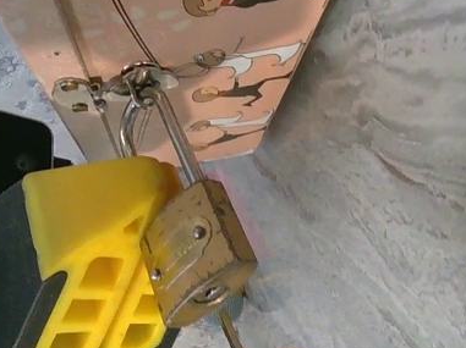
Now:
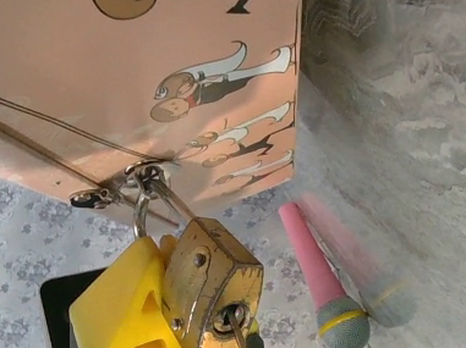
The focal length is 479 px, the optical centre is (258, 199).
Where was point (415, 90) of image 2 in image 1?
[345, 48]
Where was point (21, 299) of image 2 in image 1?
out of view
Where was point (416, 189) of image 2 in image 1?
[321, 150]
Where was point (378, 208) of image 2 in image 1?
[284, 173]
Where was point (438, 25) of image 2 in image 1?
out of view
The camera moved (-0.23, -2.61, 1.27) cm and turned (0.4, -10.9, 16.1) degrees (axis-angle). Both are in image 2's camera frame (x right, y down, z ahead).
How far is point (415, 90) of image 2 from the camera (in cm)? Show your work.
Same point in image 1: (345, 48)
Lens distortion: small
With the camera's turn undone = (345, 48) rotated by (-0.4, 10.9, -16.1) degrees = (394, 13)
Disparity in y = 13 - 90 = -77 px
Pixels from centre = 13 - 199 = -186 px
Depth = (focal length · move down - pixels from centre · move ahead) / disparity = (479 · (-2.61) - (-186) · 1.27) / (-77) = (-1250.19 - (-236.22)) / (-77) = -1013.97 / (-77) = 13.2 cm
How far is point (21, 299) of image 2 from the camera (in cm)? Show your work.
Same point in image 1: out of view, so can't triangulate
Depth by eye ≈ 66.0 cm
